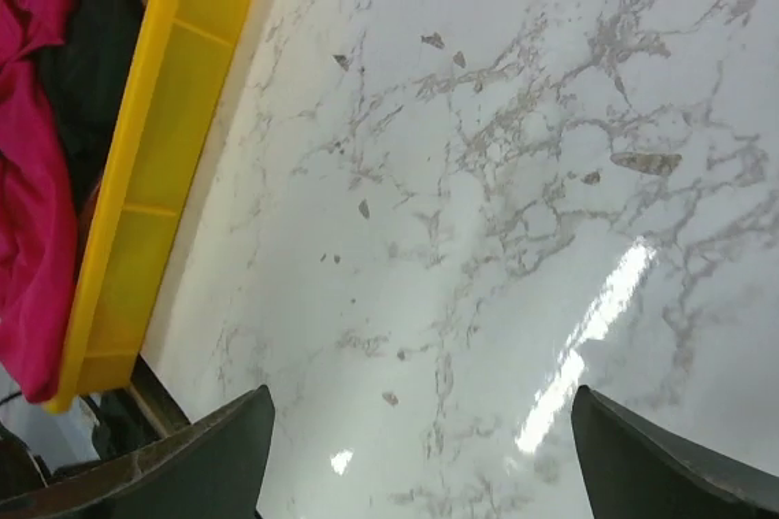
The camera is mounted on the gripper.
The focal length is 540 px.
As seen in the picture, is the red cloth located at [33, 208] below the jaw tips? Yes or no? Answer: No
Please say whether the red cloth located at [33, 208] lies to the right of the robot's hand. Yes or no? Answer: No
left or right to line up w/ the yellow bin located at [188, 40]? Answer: left
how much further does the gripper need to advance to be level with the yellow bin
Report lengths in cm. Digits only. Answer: 26.7
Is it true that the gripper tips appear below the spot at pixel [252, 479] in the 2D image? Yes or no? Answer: No
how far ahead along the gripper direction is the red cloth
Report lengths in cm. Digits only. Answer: 21.9
